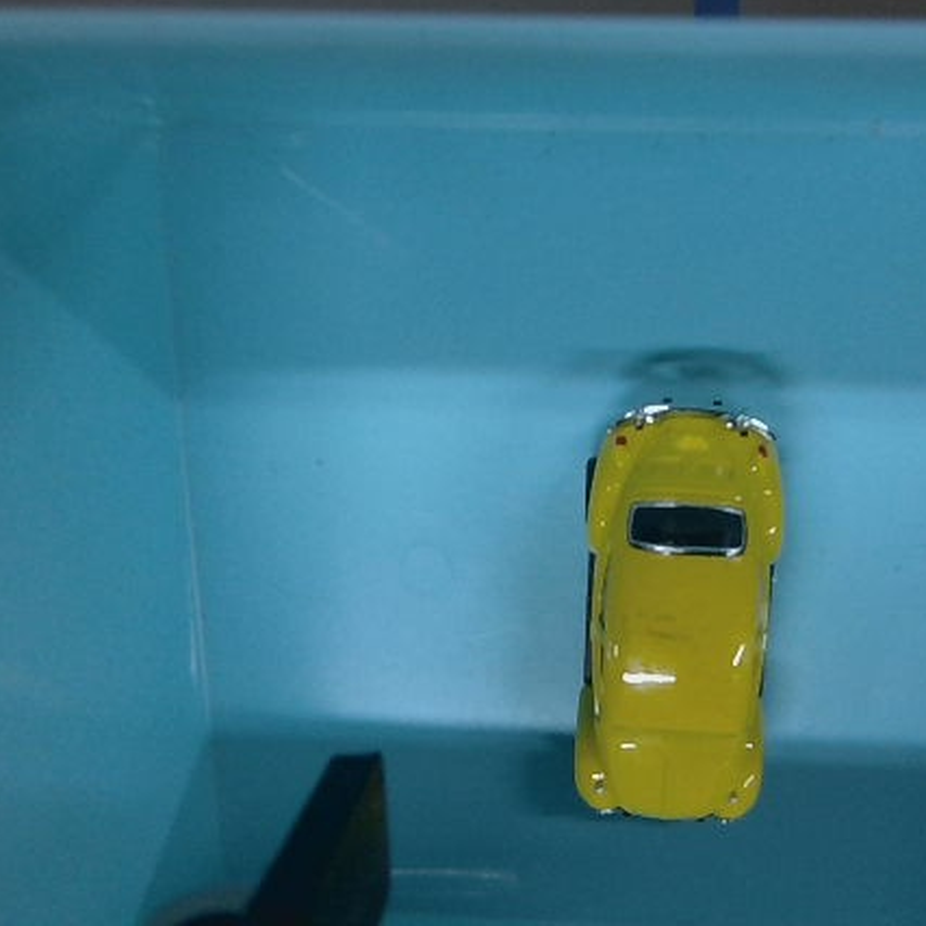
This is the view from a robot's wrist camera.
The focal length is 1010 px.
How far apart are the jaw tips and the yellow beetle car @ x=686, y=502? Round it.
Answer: The distance from the fingertips to the yellow beetle car @ x=686, y=502 is 7 centimetres.
